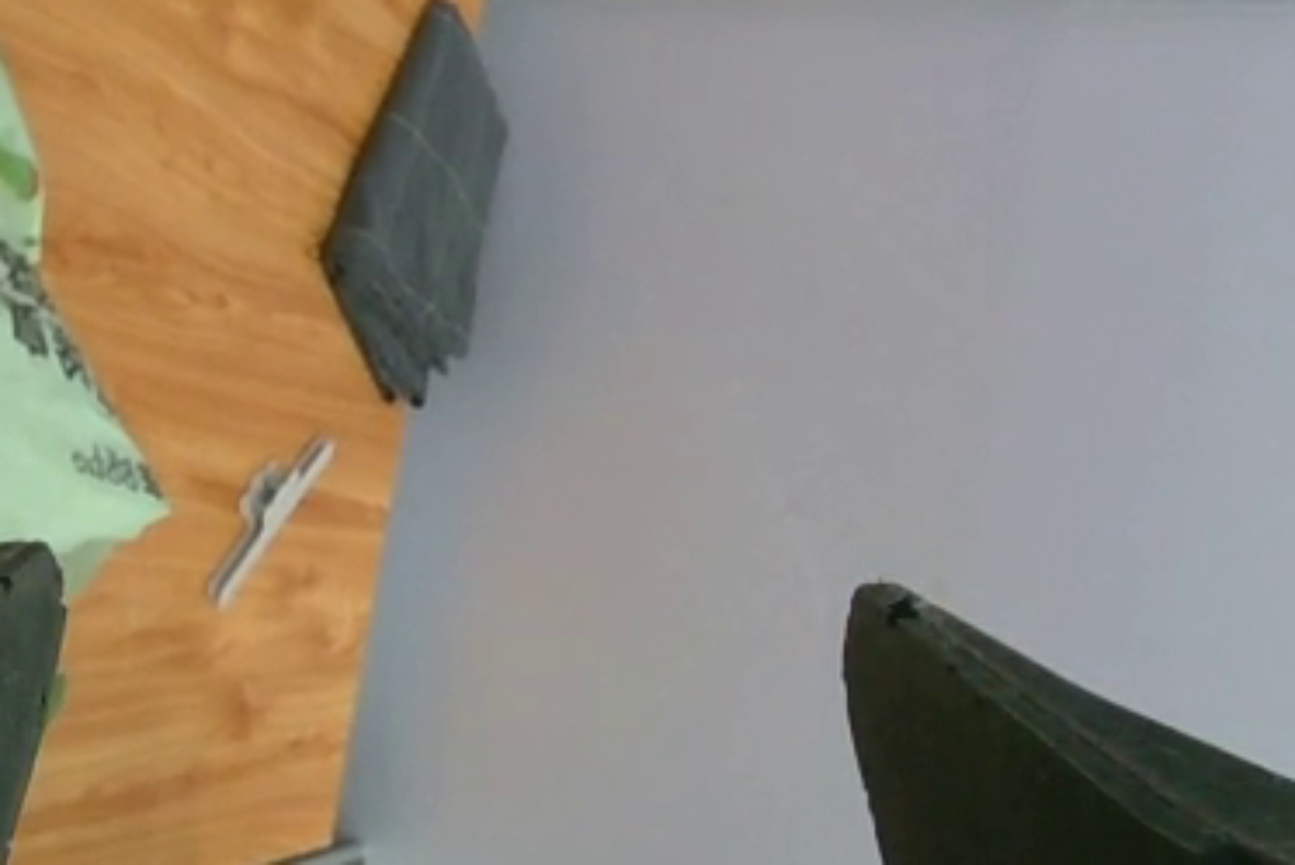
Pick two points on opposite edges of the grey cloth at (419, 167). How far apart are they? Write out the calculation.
Physical span ≈ 28.7 cm
Endpoints: (379, 387), (449, 4)
Span in the image = √((449 − 379)² + (387 − 4)²) = 389 px
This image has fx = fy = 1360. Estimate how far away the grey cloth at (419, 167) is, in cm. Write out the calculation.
Depth = focal length × physical span / span in the image = 1360 × 28.7 / 389 = 100.3 cm
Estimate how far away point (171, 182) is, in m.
0.768
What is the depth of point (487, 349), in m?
1.102
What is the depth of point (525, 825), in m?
1.034
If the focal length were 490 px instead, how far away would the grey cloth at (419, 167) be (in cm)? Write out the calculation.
Depth = focal length × physical span / span in the image = 490 × 28.7 / 389 = 36.2 cm
